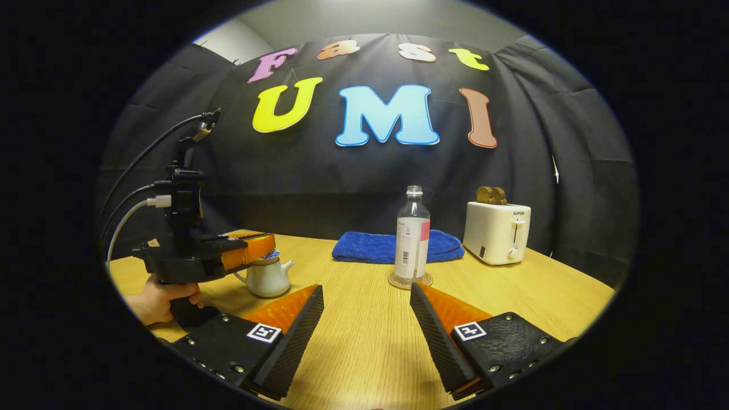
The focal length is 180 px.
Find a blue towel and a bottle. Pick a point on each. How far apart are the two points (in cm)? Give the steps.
Blue towel: pixel (368, 248), depth ≈ 46.8 cm
Bottle: pixel (413, 215), depth ≈ 30.0 cm
Offset in the image plane ≈ 13.0 cm
Depth offset = 46.8 - 30.0 = 16.8 cm
Straight-line distance = sqrt(offset in the image plane^2 + depth offset^2) = sqrt(13.0^2 + 16.8^2) = 21.2 cm
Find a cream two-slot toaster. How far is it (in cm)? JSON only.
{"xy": [497, 222], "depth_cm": 33.4}
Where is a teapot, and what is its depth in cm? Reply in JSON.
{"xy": [266, 281], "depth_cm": 23.6}
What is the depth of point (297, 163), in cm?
61.3
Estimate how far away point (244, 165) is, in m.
0.62
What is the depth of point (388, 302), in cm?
25.2
